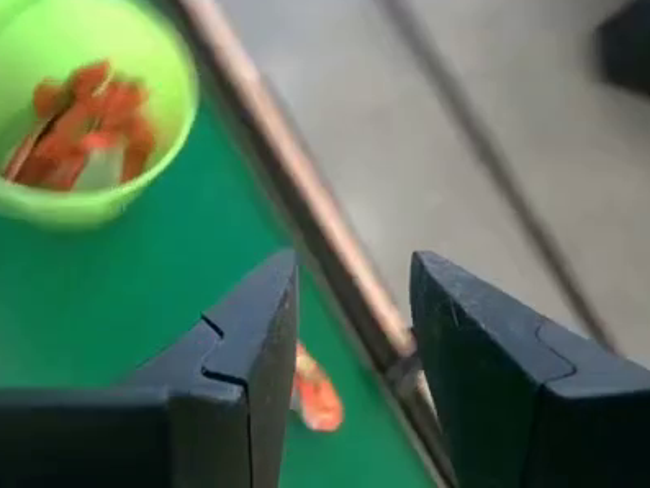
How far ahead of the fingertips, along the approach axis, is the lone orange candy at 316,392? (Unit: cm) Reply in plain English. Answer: Projected onto the approach axis, the distance from the fingertips to the lone orange candy at 316,392 comes to 21.8 centimeters.
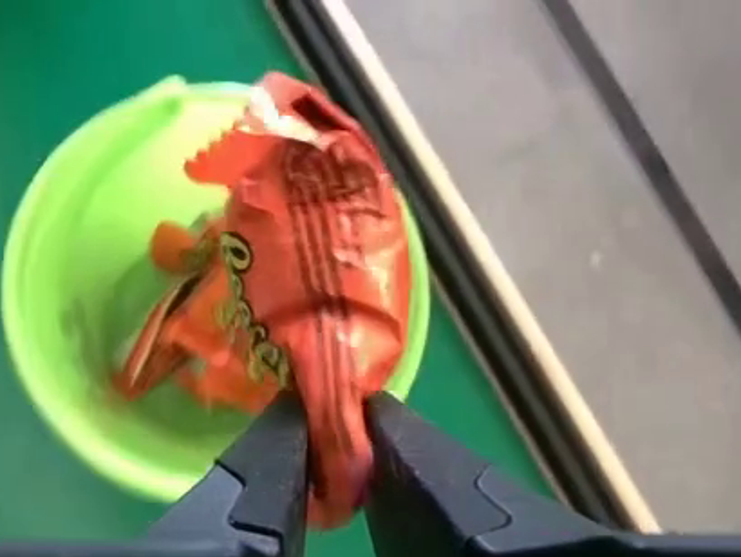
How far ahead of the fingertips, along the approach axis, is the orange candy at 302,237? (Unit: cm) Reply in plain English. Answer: Projected onto the approach axis, the distance from the fingertips to the orange candy at 302,237 comes to 0.6 centimeters.
